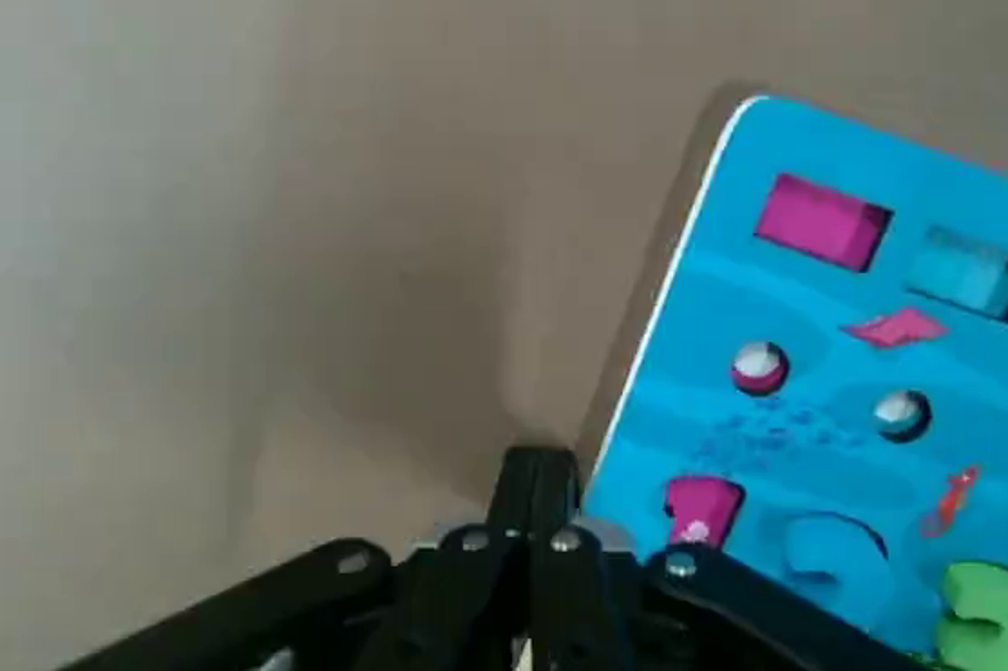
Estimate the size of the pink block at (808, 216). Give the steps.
Actual size ≈ 2.5 cm
Edge pixels: (767, 202), (878, 242)
Size in pixels = √((878 − 767)² + (242 − 202)²) = 118 px
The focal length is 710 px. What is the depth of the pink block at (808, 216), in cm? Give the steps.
Depth = focal length × actual size / size in pixels = 710 × 2.5 / 118 = 15.0 cm
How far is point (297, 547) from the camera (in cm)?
17.0
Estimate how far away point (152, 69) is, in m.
0.145
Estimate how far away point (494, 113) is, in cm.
14.6
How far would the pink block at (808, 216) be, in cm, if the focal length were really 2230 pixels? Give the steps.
Depth = focal length × actual size / size in pixels = 2230 × 2.5 / 118 = 47.2 cm
